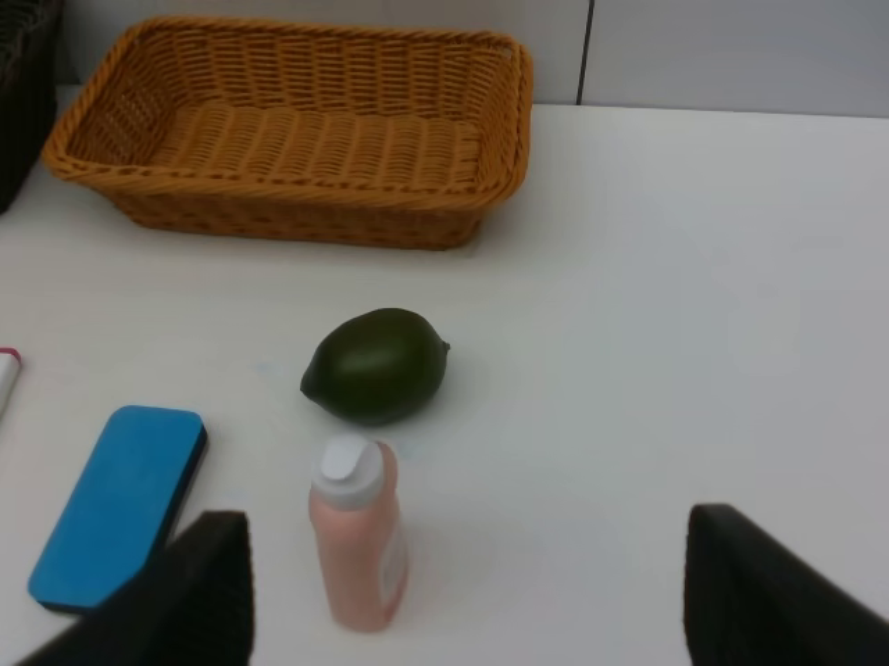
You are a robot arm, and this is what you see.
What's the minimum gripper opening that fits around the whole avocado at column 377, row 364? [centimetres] That'd be about 6.3 cm.
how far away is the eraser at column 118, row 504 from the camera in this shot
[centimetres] 39.8 cm.
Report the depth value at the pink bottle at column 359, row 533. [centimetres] It's roughly 31.1 cm from the lens.
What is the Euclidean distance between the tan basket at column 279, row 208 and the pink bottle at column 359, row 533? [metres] Just about 0.248 m.
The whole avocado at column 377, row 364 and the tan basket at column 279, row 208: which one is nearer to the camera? It's the whole avocado.
